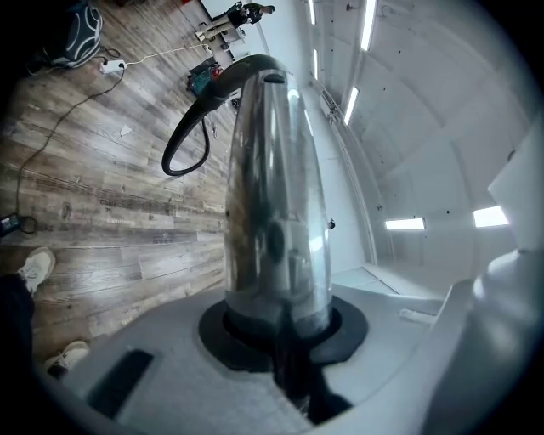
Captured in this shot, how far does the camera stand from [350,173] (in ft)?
11.83

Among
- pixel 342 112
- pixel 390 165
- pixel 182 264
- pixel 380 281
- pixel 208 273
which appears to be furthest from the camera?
pixel 342 112

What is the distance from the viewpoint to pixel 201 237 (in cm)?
103.8

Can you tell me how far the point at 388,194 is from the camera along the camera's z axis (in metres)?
3.15

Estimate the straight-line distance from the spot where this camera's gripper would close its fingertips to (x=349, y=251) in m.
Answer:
4.47

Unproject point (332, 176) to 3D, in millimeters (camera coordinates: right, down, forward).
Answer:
(1933, -1407, 4013)

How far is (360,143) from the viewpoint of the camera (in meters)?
3.64

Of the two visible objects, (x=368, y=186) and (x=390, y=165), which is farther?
(x=368, y=186)

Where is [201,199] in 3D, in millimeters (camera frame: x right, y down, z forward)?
(-713, -182, 1143)

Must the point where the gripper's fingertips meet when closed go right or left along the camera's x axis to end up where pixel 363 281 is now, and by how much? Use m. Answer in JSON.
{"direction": "right", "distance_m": 2.139}

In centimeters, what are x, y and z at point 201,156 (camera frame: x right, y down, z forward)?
(-80.9, -67.6, 122.6)

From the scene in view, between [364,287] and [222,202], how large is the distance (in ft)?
10.72

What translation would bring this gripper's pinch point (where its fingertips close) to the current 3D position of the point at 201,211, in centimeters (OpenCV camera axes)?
(-70.4, -11.7, 99.6)

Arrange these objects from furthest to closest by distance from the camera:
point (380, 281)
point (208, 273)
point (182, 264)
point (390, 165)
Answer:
point (390, 165) → point (380, 281) → point (208, 273) → point (182, 264)

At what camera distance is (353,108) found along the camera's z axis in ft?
7.71

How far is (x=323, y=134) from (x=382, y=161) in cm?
229.9

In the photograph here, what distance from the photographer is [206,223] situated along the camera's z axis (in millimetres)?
1139

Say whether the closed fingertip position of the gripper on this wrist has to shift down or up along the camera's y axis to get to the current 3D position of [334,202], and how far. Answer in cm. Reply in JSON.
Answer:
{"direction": "up", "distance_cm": 55.3}

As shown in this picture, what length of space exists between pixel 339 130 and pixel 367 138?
1054 mm

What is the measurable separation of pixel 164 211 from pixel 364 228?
476.1 cm

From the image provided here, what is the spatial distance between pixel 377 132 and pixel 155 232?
4.91 m

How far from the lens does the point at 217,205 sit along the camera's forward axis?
136.7cm

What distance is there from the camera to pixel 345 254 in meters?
3.77

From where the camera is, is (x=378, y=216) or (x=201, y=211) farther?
(x=378, y=216)

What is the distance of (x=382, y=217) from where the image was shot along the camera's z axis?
10.702 ft

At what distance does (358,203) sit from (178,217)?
438.6 cm

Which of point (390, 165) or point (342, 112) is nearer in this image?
point (390, 165)
